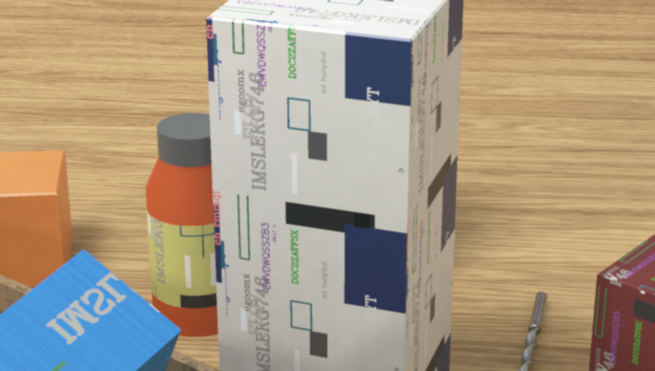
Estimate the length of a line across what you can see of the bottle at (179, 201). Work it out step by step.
True size ≈ 10.0 cm
Edges: (176, 114), (184, 336)
Size in the image = √((184 − 176)² + (336 − 114)²) = 222 px
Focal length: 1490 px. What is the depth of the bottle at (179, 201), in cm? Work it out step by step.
Distance = focal length × true size ÷ size in the image = 1490 × 10.0 ÷ 222 = 67.1 cm
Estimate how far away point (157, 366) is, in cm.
44.7
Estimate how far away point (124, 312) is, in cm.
44.1
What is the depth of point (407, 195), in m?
0.508
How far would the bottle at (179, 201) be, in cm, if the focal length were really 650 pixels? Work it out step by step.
Distance = focal length × true size ÷ size in the image = 650 × 10.0 ÷ 222 = 29.3 cm
